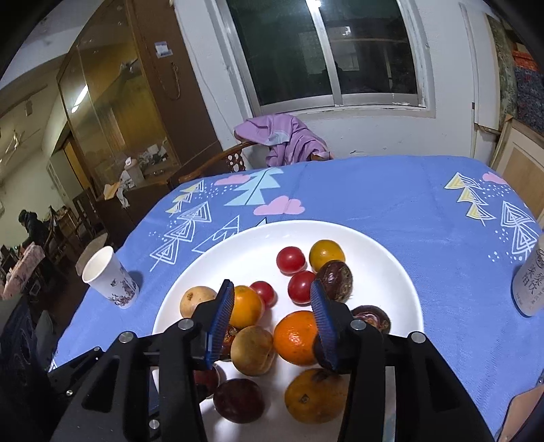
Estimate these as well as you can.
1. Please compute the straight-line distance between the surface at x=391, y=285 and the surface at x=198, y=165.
Taking depth into account, the surface at x=391, y=285 and the surface at x=198, y=165 are 117.3 centimeters apart.
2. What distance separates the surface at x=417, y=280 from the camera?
Seen from the camera, the surface at x=417, y=280 lies at a depth of 18.3 centimeters.
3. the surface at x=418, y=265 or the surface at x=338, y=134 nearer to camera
Comparing the surface at x=418, y=265 with the surface at x=338, y=134, the nearer to the camera is the surface at x=418, y=265.
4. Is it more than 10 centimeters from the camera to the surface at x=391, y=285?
Yep.
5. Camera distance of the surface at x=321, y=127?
Seen from the camera, the surface at x=321, y=127 lies at a depth of 107.5 centimeters.
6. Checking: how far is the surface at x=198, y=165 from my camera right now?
In this image, the depth of the surface at x=198, y=165 is roughly 111.2 centimeters.
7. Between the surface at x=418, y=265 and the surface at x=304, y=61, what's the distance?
The surface at x=418, y=265 and the surface at x=304, y=61 sit about 128.9 centimeters from each other.
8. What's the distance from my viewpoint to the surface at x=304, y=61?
From the lens, the surface at x=304, y=61 is about 93.5 centimeters away.
